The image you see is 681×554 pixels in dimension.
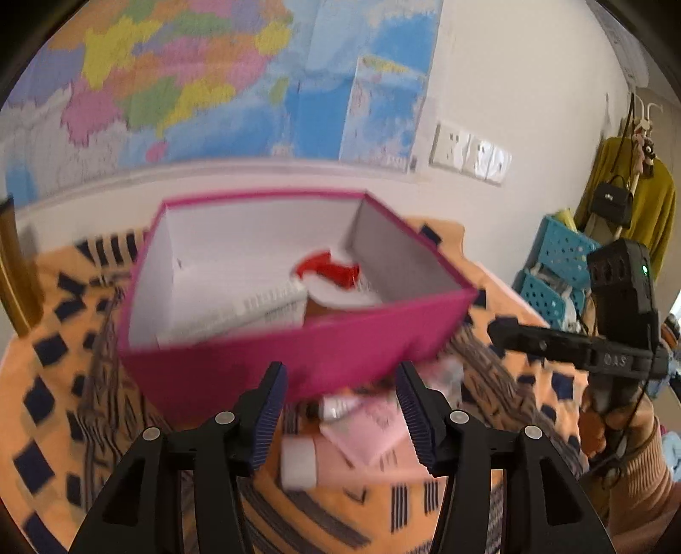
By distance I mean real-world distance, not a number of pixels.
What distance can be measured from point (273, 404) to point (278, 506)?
12.3 centimetres

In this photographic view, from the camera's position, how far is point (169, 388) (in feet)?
0.456

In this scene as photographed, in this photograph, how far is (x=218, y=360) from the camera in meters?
0.141

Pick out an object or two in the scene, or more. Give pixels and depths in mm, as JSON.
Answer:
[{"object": "box", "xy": [298, 358], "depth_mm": 170}]

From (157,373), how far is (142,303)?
73 mm

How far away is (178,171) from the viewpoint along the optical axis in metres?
0.280

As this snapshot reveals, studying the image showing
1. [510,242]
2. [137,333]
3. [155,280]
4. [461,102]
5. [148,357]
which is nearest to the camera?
[148,357]

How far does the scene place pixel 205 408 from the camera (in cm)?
16.9

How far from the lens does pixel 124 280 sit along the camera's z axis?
0.278m

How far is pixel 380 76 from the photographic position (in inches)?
11.29

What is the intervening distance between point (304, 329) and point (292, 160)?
0.957 ft

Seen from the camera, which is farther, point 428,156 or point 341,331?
point 428,156

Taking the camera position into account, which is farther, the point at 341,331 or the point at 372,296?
the point at 372,296

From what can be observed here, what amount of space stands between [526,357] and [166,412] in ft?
1.423

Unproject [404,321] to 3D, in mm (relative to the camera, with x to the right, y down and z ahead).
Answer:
(48, 17, 195)

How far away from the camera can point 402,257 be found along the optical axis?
0.320 metres

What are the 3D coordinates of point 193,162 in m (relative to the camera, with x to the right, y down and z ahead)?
(-0.203, -0.188, 0.282)

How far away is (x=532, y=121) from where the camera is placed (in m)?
0.408
